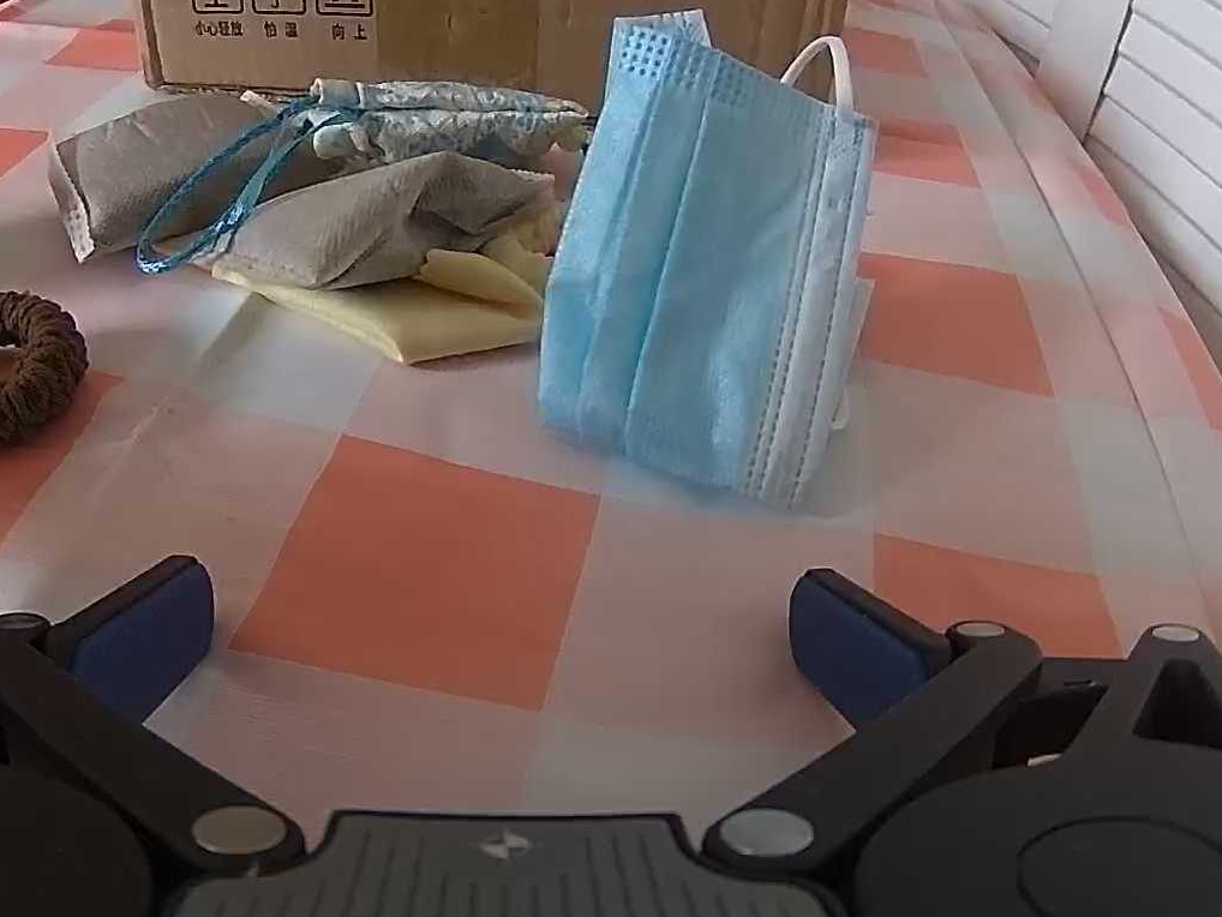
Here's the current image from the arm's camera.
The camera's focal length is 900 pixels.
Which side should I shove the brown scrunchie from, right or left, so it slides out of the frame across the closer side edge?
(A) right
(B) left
(A)
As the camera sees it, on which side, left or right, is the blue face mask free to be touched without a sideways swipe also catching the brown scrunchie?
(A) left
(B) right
(B)
